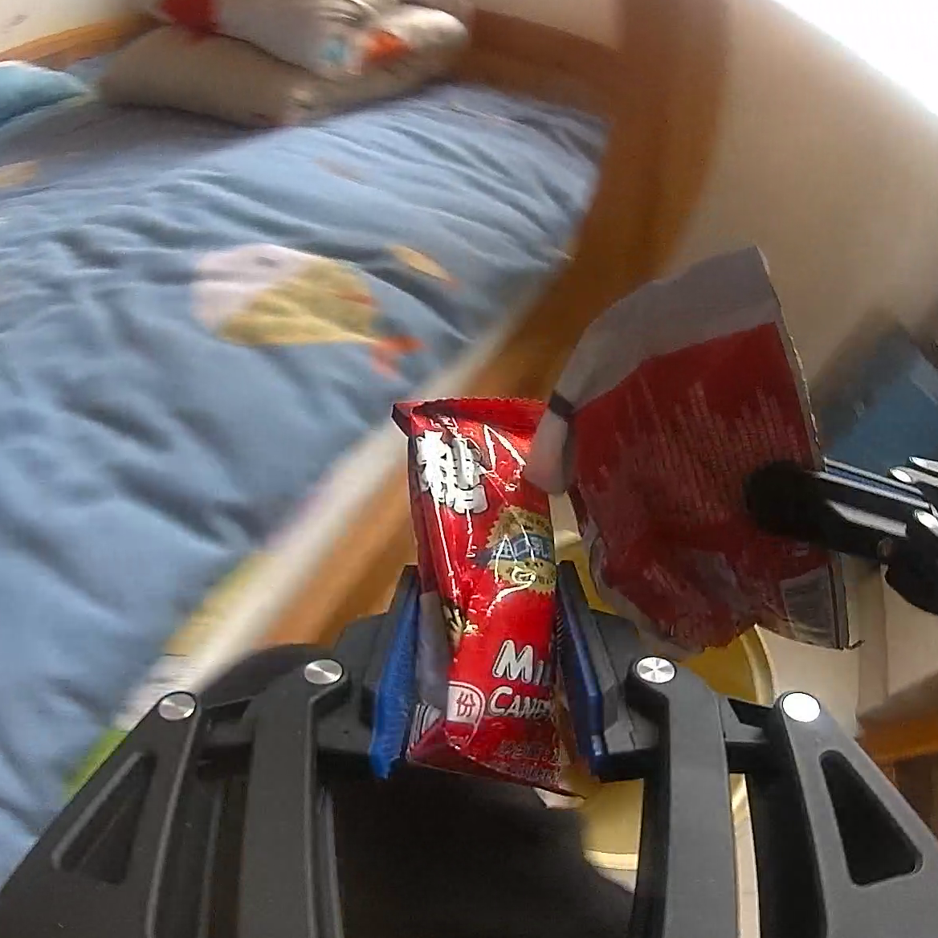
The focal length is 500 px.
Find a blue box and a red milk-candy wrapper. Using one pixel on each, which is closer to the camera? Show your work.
Blue box: pixel (904, 409), depth: about 68.4 cm
Red milk-candy wrapper: pixel (487, 556), depth: about 10.9 cm
Comparison: 10.9 < 68.4
Closer to the camera: red milk-candy wrapper
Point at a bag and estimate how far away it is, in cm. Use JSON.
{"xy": [695, 482], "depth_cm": 11.8}
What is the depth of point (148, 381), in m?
0.22
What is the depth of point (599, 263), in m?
0.46
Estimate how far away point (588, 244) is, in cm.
45.5
